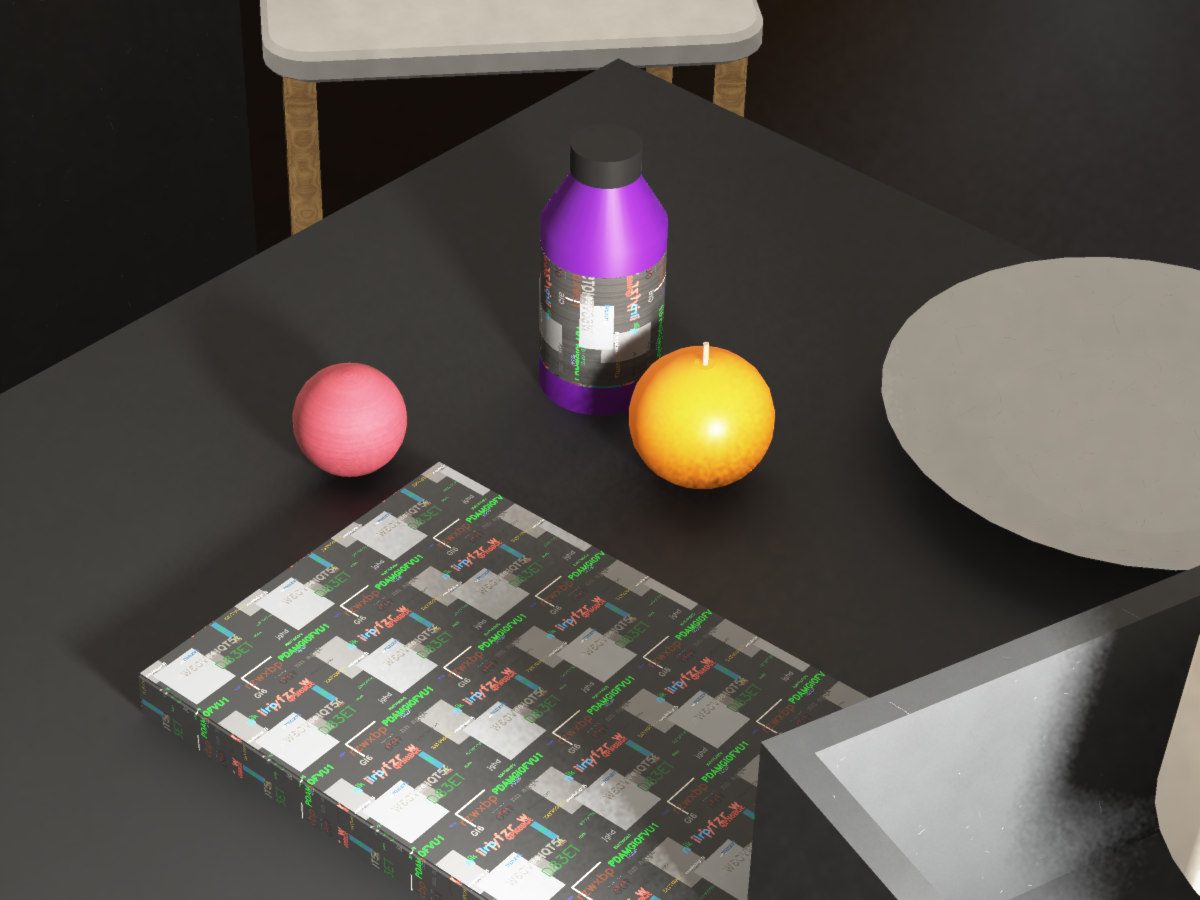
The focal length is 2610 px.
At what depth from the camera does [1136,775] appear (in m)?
0.915

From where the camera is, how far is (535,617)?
100.3 centimetres

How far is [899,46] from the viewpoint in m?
3.185

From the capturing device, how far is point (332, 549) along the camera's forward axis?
1.031 m

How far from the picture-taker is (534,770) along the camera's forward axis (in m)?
0.939

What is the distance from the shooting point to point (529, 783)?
93.3 cm

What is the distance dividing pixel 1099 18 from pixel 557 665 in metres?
2.438

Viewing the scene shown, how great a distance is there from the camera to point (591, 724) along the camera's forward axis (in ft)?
3.142

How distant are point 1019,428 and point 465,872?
0.359 m

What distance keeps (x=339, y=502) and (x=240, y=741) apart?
0.162 metres

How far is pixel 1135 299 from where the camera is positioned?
3.895 feet

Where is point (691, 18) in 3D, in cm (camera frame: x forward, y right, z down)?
(229.0, 8.0, -37.9)

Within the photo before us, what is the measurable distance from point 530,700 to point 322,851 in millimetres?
96

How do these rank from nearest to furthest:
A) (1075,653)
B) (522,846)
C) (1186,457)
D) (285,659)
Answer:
(1075,653) → (522,846) → (285,659) → (1186,457)

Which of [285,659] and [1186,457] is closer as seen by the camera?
[285,659]

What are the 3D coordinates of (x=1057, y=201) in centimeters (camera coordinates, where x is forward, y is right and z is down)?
(292.0, 51.2, -27.8)

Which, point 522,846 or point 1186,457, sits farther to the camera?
point 1186,457

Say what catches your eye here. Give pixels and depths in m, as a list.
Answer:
- bottle [601, 275]: 1.090 m
- book [494, 706]: 0.964 m
